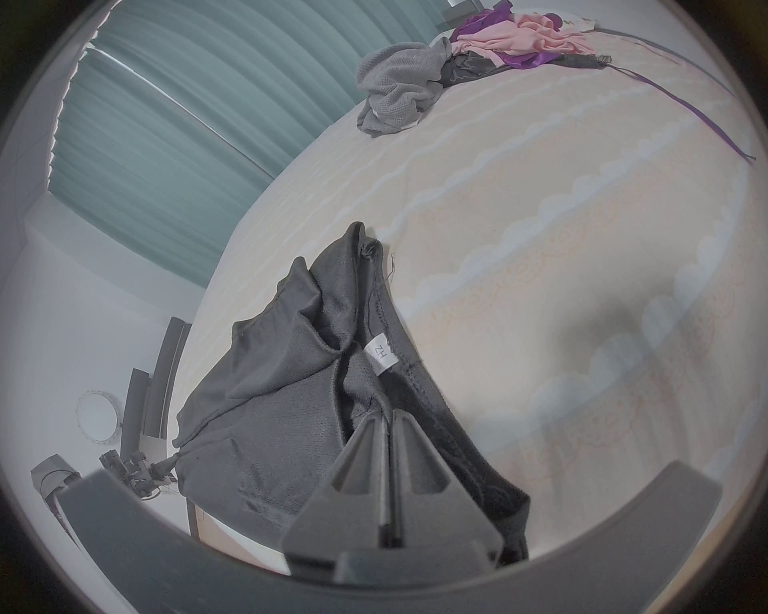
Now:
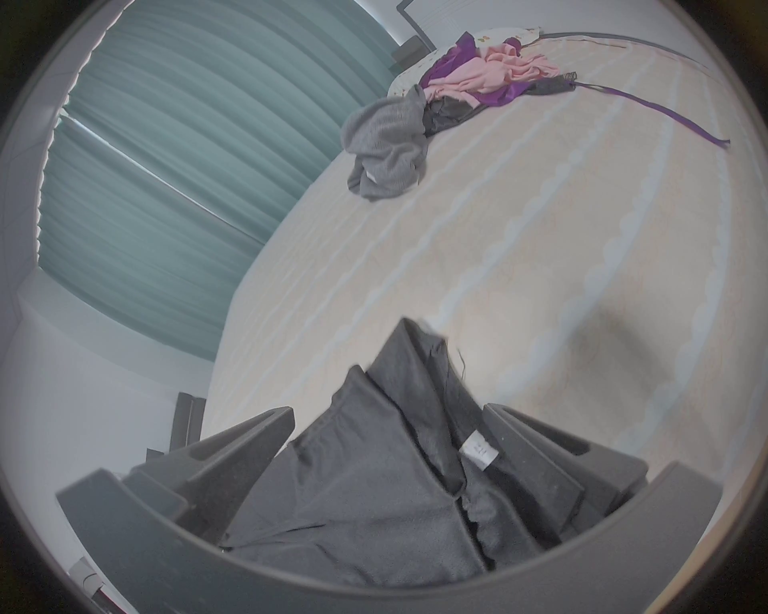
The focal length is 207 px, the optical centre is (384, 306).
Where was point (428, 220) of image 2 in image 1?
[411, 151]
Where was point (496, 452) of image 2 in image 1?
[395, 359]
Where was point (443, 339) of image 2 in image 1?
[380, 244]
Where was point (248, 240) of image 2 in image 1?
[259, 173]
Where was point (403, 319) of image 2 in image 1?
[354, 223]
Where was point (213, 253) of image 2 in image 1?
[222, 183]
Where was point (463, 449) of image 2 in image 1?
[366, 348]
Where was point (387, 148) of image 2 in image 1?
[392, 85]
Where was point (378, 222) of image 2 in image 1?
[371, 153]
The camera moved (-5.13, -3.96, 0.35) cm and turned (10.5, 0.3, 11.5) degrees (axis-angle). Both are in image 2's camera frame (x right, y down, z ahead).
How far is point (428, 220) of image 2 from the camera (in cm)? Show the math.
In image 1: (411, 151)
Lens distortion: too large to triangulate
Depth by eye ≈ 22.3 cm
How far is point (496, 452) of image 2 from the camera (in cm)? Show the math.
In image 1: (395, 359)
Lens distortion: too large to triangulate
Depth by eye ≈ 9.4 cm
